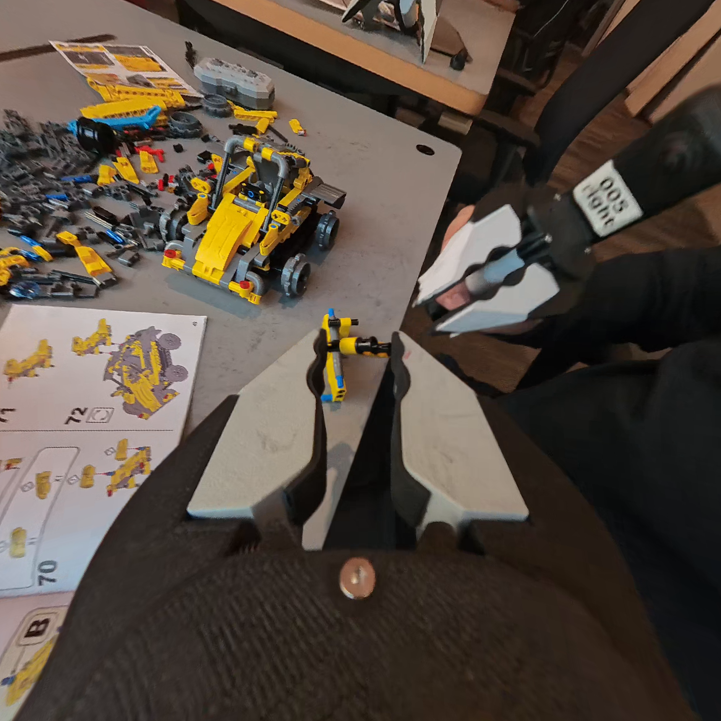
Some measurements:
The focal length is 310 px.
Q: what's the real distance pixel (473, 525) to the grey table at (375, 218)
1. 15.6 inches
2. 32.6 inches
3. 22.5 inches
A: 1
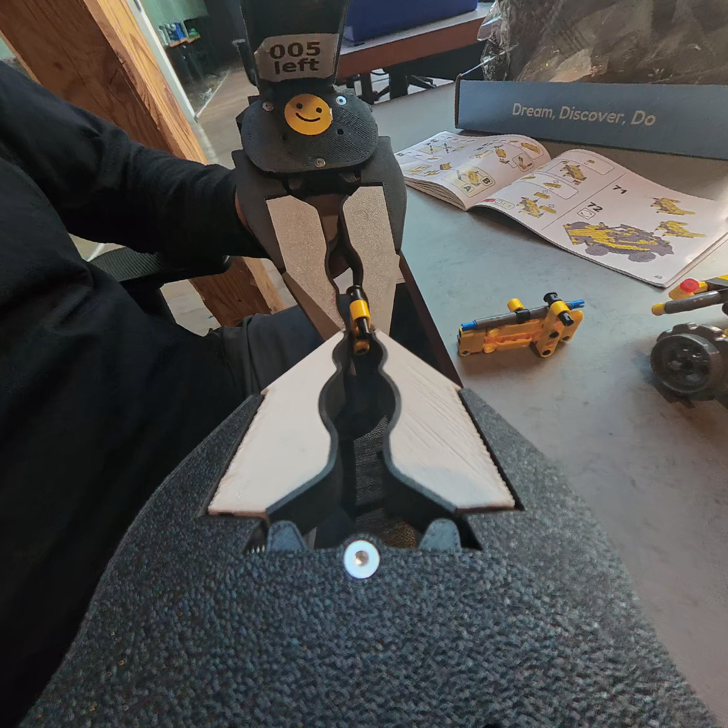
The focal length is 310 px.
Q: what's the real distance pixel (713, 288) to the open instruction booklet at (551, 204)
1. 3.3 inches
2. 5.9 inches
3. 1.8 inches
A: 2
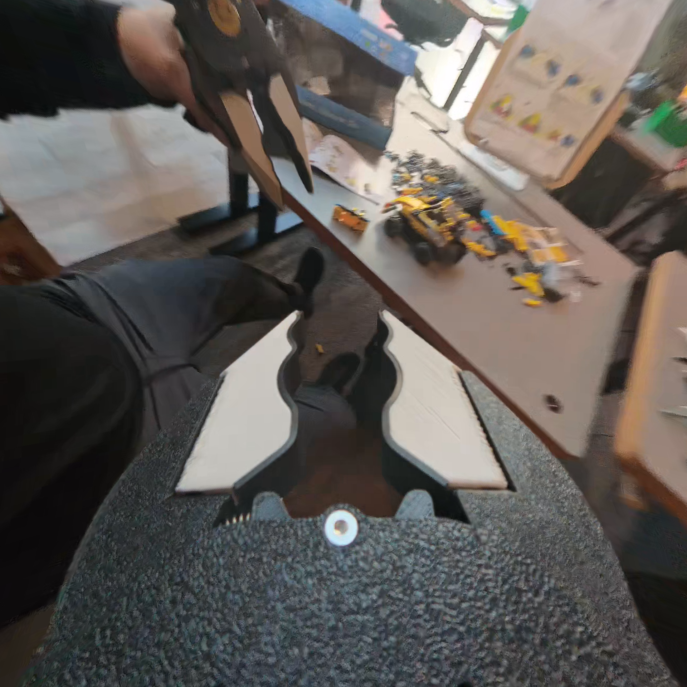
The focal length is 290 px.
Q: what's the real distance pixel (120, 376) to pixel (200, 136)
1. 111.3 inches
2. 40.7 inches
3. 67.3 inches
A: 3
